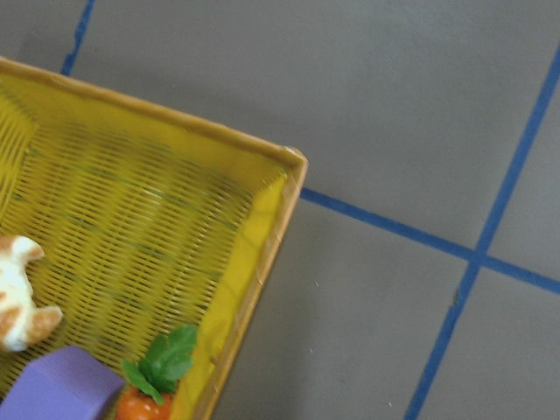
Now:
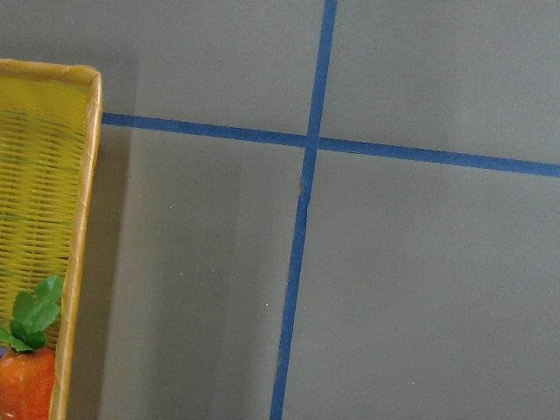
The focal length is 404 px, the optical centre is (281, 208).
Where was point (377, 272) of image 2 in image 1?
[511, 403]
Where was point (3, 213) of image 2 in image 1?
[154, 250]
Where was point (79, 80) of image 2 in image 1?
[284, 160]
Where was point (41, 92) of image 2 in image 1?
[235, 156]
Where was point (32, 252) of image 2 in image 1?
[172, 293]
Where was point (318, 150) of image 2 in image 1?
[482, 268]
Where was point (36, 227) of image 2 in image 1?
[182, 271]
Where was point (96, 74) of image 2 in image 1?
[303, 161]
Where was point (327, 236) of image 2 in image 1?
[469, 355]
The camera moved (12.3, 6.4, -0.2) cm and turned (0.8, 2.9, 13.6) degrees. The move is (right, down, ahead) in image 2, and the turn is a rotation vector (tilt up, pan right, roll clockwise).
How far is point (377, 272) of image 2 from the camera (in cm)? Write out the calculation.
In image 1: (511, 403)
Lens distortion: small
Corrected for the turn = (511, 403) rotated by (-0.8, -2.9, -13.6) degrees = (525, 348)
Disparity in x = 525 - 377 = 148 px
Pixels from centre = 525 - 281 = 244 px
Depth = (focal length · move right - pixels from centre · move ahead) / disparity = (404 · 12.3 - 244 · (-0.2)) / 148 = (4969.2 - (-48.8)) / 148 = 5018 / 148 = 33.9 cm
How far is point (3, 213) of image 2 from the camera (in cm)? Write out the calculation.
In image 1: (154, 250)
Lens distortion: small
Corrected for the turn = (154, 250) rotated by (-0.8, -2.9, -13.6) degrees = (146, 288)
Disparity in x = 146 - 3 = 143 px
Pixels from centre = 146 - 281 = -135 px
Depth = (focal length · move right - pixels from centre · move ahead) / disparity = (404 · 12.3 - (-135) · (-0.2)) / 143 = (4969.2 - 27) / 143 = 4942.2 / 143 = 34.6 cm
